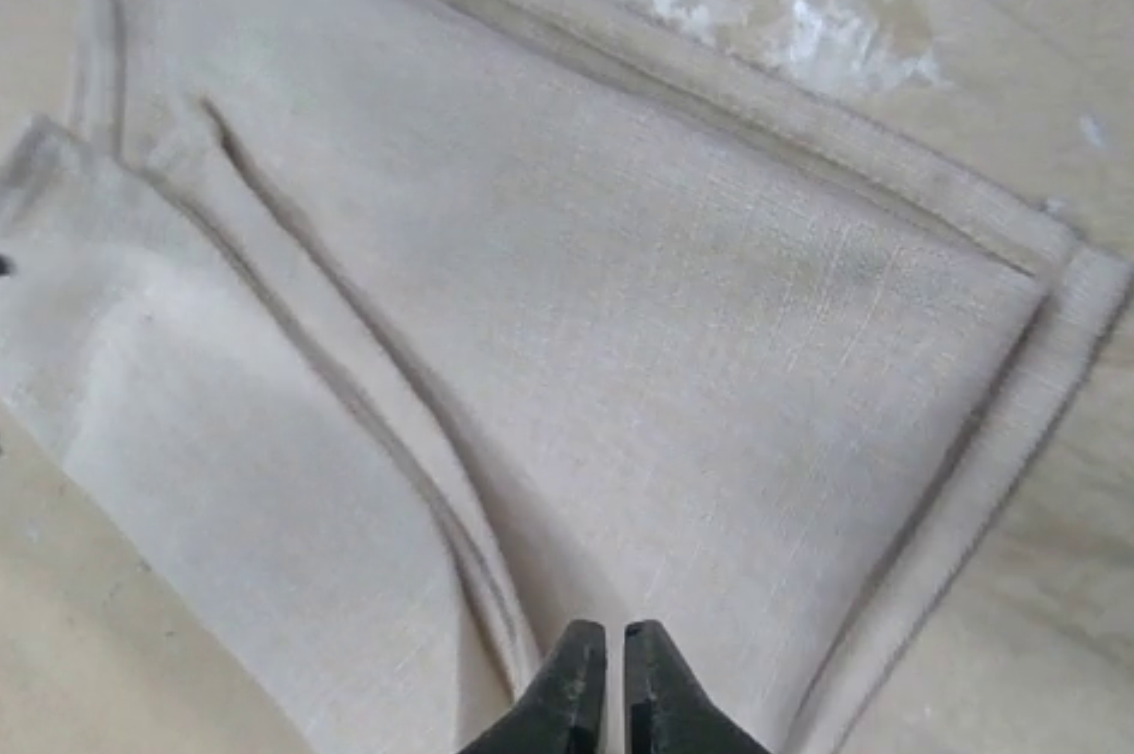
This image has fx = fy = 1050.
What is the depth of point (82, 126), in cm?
29.0
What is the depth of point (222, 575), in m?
0.279
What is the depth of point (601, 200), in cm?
21.0
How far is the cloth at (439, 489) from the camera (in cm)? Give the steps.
Real size ≈ 18.7 cm
Opposite edges: (317, 751), (656, 30)
Size in the image = √((656 − 317)² + (751 − 30)²) = 797 px
Distance = focal length × real size / size in the image = 1050 × 18.7 / 797 = 24.6 cm
